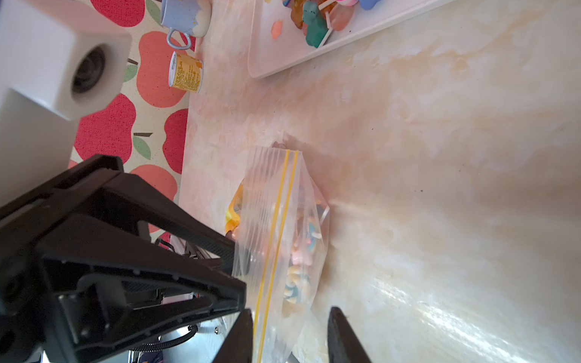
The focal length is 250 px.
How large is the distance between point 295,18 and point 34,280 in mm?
287

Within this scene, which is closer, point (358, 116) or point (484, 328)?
point (484, 328)

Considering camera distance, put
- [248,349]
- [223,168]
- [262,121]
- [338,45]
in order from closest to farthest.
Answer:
[248,349] → [338,45] → [262,121] → [223,168]

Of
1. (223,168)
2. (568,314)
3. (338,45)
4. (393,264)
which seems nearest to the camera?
(568,314)

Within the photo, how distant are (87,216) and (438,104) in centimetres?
19.0

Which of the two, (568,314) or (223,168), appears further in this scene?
(223,168)

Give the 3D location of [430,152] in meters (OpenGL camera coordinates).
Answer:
(0.086, 0.017, -0.158)

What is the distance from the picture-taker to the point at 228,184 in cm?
41.8

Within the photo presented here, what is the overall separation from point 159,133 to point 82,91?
695 millimetres

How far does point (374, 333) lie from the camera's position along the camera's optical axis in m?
0.180

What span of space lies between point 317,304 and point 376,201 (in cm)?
10.5

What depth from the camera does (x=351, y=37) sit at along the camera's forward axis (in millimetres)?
211

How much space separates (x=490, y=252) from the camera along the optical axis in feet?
0.430

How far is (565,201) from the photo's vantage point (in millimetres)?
111

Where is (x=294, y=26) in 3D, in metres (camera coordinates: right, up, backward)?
(0.004, 0.164, -0.287)

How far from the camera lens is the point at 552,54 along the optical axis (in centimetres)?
11.8

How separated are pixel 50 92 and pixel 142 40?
0.736 meters

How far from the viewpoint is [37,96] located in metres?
0.078

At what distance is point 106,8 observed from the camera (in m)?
0.609

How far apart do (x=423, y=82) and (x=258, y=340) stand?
0.567 ft

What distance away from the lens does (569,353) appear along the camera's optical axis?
107 mm

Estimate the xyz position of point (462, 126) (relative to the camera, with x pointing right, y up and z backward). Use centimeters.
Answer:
(9.7, 2.9, -14.5)

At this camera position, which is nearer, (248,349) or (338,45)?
(248,349)
